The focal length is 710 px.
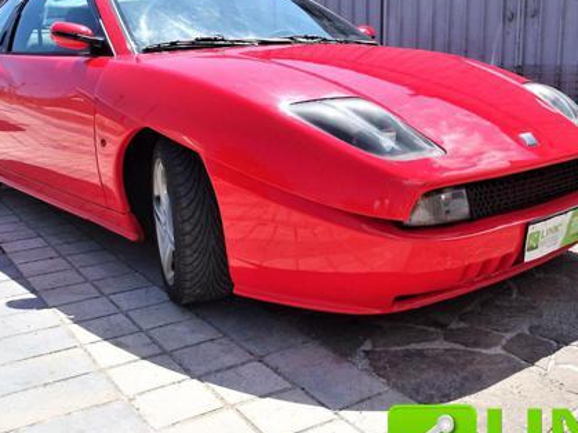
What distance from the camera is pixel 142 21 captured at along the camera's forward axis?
125 inches

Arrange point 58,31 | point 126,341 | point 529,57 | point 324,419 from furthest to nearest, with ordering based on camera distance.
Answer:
point 529,57
point 58,31
point 126,341
point 324,419

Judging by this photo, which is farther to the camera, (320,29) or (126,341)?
(320,29)

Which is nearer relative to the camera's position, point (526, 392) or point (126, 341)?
point (526, 392)

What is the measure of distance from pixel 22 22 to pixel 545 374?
330 cm

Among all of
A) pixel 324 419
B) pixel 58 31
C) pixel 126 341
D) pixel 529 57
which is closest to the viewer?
pixel 324 419

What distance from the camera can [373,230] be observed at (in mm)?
2164

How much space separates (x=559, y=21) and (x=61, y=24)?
4.68m

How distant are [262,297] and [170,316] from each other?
51 cm

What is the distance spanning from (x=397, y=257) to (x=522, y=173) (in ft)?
1.95

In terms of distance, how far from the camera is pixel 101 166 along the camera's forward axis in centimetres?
304

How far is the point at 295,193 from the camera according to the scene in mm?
2253

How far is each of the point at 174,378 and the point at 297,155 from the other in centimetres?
83

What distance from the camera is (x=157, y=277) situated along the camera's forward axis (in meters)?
3.25

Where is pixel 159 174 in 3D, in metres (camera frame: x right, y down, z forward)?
(-0.52, -0.17, 2.83)

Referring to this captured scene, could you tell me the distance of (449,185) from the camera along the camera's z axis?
7.20 feet

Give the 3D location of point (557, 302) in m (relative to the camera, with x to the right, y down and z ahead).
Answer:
(1.08, 0.34, 2.84)

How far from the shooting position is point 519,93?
2891 millimetres

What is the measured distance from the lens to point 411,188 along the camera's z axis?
6.99ft

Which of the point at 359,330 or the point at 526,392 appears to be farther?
the point at 359,330

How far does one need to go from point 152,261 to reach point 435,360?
1.62m

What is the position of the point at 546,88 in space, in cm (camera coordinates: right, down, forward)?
(113, -56, 308)

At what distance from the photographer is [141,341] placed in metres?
2.61
